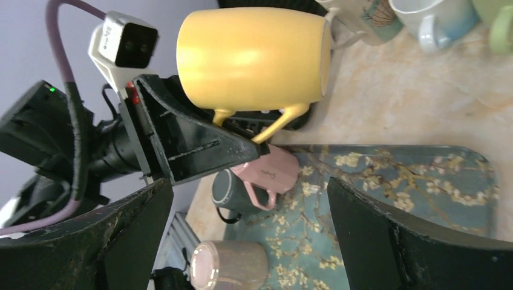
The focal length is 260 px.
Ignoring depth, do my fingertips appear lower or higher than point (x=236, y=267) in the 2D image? higher
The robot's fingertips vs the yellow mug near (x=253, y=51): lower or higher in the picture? lower
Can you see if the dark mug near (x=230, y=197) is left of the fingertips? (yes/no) yes
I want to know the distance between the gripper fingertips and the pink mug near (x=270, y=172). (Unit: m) 0.302
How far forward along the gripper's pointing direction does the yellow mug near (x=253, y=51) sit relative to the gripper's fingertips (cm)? 7.8
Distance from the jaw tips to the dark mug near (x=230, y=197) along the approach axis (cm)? 16.0
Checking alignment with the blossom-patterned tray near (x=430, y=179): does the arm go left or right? right
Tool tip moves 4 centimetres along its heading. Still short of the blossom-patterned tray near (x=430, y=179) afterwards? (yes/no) yes
